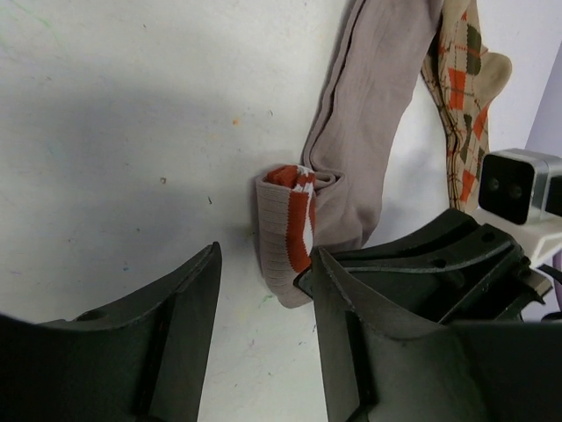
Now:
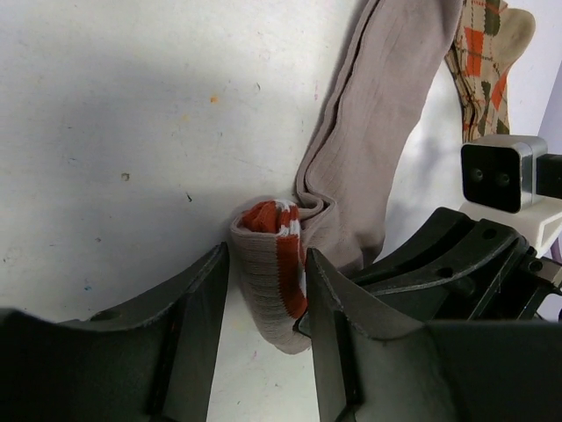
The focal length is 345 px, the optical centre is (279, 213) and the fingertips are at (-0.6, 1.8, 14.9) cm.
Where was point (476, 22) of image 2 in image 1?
[459, 64]
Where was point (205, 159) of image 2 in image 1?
[226, 170]
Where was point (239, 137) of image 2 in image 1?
[253, 153]
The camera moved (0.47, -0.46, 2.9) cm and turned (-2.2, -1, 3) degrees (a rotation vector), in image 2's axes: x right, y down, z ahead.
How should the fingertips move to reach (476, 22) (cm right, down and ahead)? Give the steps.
In image 1: (459, 64)
Lens distortion: small
Corrected for the turn = (459, 64) rotated by (2.2, 1, -3) degrees = (461, 37)
Parallax in x = 461 - 476 = -15 px
Pixels from centre = 461 - 279 = 182 px
Depth = (focal length * move right - pixels from centre * move ahead) / parallax = (345 * 0.47 - 182 * 2.9) / (-15) = (162.15 - 527.8) / (-15) = -365.65 / (-15) = 24.4 cm
Right of the camera ≈ 14.1 cm
Down from the camera ≈ -13.7 cm
Offset = (right, down, depth) - fingertips = (14.1, -13.7, 24.4) - (-0.6, 1.8, 14.9) = (14.7, -15.5, 9.5) cm
Would closing now pinch that exact spot? no
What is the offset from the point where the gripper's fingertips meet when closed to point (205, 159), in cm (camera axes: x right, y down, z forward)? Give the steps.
In image 1: (226, 170)
Lens distortion: small
Corrected for the turn = (226, 170) rotated by (2.2, 1, -3) degrees = (229, 159)
Parallax in x = 229 - 205 = 24 px
Pixels from centre = 229 - 279 = -50 px
Depth = (focal length * move right - pixels from centre * move ahead) / parallax = (345 * 0.47 - (-50) * 2.9) / 24 = (162.15 - (-145)) / 24 = 307.15 / 24 = 12.8 cm
Right of the camera = (x - centre x) * depth / focal length = (205 - 279) * 12.8 / 345 = -2.7 cm
Down from the camera = (y - centre y) * depth / focal length = (159 - 213) * 12.8 / 345 = -2.0 cm
Offset = (right, down, depth) - fingertips = (-2.7, -2.0, 12.8) - (-0.6, 1.8, 14.9) = (-2.1, -3.8, -2.1) cm
Would closing now pinch that exact spot? no
